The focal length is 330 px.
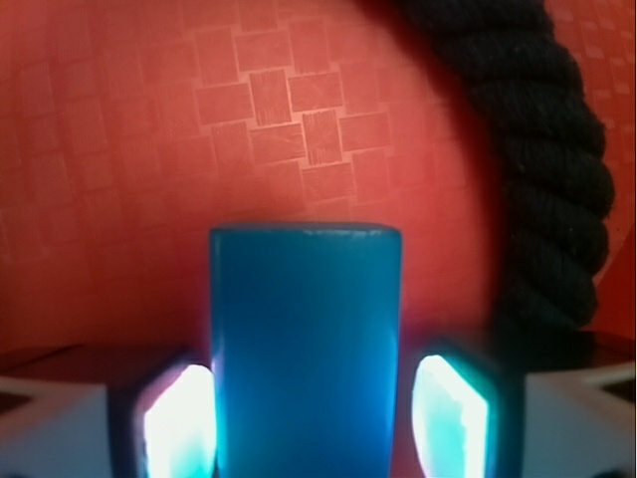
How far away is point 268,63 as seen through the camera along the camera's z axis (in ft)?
0.24

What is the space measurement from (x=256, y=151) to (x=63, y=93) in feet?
0.15

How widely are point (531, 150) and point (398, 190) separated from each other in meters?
0.03

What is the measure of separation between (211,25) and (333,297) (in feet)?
0.22

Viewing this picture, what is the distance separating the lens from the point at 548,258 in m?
0.07

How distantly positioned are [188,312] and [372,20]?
8.4 cm

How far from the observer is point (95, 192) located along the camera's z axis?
7.5cm

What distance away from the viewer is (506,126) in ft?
0.23

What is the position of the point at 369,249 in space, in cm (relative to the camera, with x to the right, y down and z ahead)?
(1.2, 0.1, 5.8)

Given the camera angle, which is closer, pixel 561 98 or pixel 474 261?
pixel 561 98

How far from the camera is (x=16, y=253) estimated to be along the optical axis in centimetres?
7.5

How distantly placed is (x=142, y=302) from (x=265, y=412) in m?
0.04

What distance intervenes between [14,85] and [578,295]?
0.14 meters

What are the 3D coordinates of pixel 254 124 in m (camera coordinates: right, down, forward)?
(-0.011, -0.028, 0.076)

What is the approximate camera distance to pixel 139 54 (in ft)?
0.23

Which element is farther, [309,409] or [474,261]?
[474,261]

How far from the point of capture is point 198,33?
0.236ft

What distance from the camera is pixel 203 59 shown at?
2.87 inches

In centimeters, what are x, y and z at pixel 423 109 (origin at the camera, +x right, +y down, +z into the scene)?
(3.0, -3.3, 8.0)

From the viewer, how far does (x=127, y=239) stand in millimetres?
77

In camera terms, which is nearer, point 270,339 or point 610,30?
point 270,339
